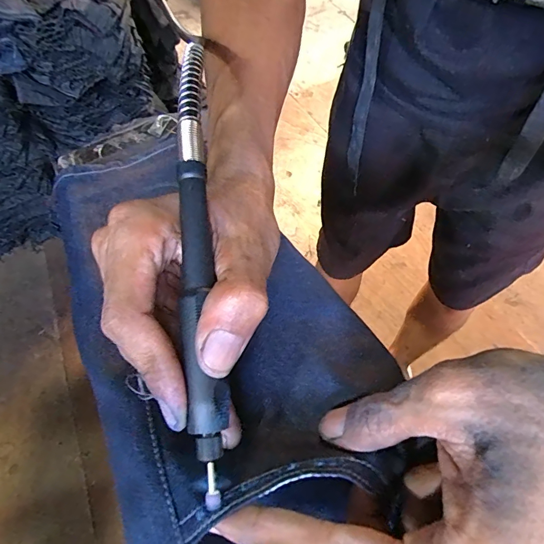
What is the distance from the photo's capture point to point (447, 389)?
141 mm

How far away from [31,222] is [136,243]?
5.126 ft

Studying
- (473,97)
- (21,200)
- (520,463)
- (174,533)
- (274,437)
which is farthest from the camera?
(21,200)

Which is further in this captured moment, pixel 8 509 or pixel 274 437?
pixel 8 509

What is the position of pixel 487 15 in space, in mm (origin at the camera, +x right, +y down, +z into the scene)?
(184, -219, 339)

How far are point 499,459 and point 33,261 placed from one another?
1.701 metres

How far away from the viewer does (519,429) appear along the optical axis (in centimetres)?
12.9

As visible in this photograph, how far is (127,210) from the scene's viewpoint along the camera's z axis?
0.175 meters

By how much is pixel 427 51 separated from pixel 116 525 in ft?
3.705

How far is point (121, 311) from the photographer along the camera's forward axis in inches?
6.17

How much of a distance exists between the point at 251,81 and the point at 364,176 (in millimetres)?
318

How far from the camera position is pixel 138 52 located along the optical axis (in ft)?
4.257

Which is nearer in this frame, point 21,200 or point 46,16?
point 46,16

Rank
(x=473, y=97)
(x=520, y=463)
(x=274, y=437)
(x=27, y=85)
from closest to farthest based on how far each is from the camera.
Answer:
(x=520, y=463), (x=274, y=437), (x=473, y=97), (x=27, y=85)

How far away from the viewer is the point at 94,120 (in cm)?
134.4

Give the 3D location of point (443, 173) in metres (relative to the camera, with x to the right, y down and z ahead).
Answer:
(0.220, -0.126, 0.510)

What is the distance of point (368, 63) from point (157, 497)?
0.441 meters

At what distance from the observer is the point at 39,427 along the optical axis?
1.112 metres

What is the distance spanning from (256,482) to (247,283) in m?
0.084

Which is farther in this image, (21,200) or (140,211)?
(21,200)

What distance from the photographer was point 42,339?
130.0 centimetres

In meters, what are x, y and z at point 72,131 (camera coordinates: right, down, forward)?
(-0.645, -0.454, 1.286)

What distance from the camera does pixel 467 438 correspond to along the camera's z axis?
0.138m
